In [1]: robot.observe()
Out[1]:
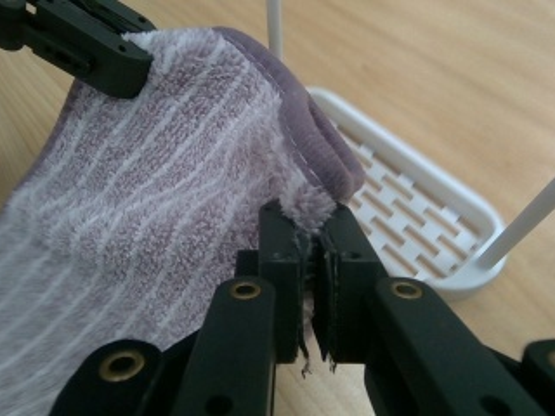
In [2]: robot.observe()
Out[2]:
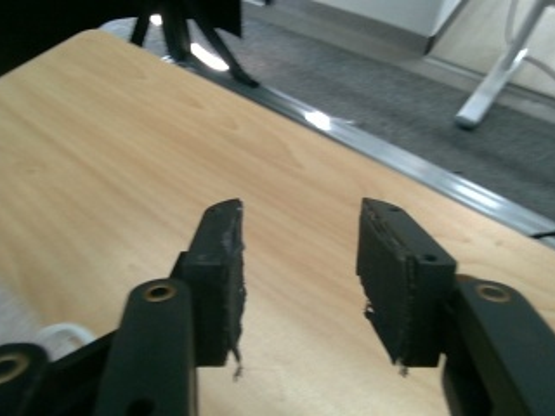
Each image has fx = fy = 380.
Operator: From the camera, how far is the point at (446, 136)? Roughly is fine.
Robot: 1230 millimetres
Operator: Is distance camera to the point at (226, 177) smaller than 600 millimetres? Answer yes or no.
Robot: yes
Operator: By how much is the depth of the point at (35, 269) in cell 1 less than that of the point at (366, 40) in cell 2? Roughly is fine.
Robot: 1321 millimetres
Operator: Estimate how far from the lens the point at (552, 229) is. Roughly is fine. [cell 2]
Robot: 1025 millimetres
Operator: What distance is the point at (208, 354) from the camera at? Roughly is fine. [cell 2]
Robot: 80 millimetres
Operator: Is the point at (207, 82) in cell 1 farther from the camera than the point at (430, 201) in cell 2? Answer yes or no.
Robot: no
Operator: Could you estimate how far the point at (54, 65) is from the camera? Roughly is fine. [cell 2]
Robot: 452 millimetres
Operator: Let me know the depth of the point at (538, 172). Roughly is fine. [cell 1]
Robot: 234 millimetres
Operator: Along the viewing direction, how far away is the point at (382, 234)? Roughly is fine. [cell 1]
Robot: 210 millimetres
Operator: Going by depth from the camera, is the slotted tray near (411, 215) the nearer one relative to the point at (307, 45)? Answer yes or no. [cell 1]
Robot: yes
